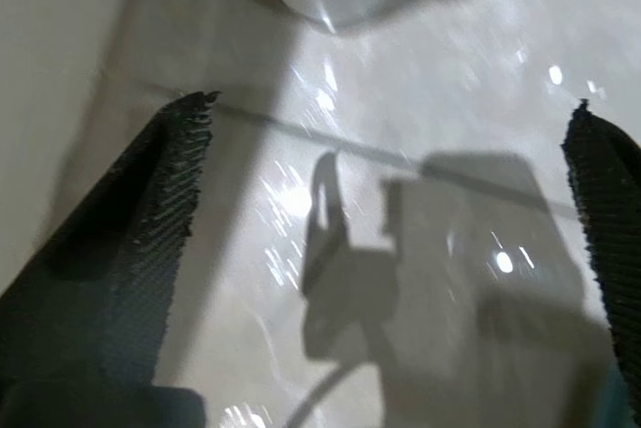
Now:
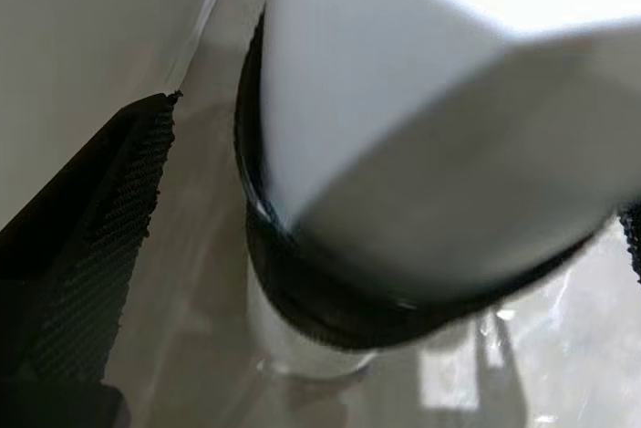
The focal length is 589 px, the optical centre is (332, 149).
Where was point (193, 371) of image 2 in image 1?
[234, 38]
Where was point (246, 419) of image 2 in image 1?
[282, 69]
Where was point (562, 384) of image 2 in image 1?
[561, 14]
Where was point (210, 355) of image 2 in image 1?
[245, 23]
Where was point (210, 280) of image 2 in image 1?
out of view
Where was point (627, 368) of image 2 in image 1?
out of view
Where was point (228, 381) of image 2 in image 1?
[263, 42]
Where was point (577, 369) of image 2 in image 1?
out of view
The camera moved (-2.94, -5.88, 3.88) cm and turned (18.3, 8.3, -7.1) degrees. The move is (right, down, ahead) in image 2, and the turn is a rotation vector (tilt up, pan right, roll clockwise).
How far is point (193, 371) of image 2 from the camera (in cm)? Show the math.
Same point in image 1: (234, 38)
Lens distortion: small
Corrected for the turn = (234, 38) rotated by (-18.3, -8.3, 7.1) degrees = (148, 210)
Shift in y = 210 - 371 = -161 px
Pixels from centre = 210 - 149 = 61 px
Depth = (focal length · move down - pixels from centre · move ahead) / shift = (589 · (-5.88) - 61 · 3.88) / (-161) = (-3463.32 - 236.68) / (-161) = -3700 / (-161) = 23.0 cm
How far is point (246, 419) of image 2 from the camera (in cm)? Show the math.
Same point in image 1: (282, 69)
Lens distortion: small
Corrected for the turn = (282, 69) rotated by (-18.3, -8.3, 7.1) degrees = (192, 248)
Shift in y = 248 - 419 = -171 px
Pixels from centre = 248 - 149 = 99 px
Depth = (focal length · move down - pixels from centre · move ahead) / shift = (589 · (-5.88) - 99 · 3.88) / (-171) = (-3463.32 - 384.12) / (-171) = -3847.44 / (-171) = 22.5 cm
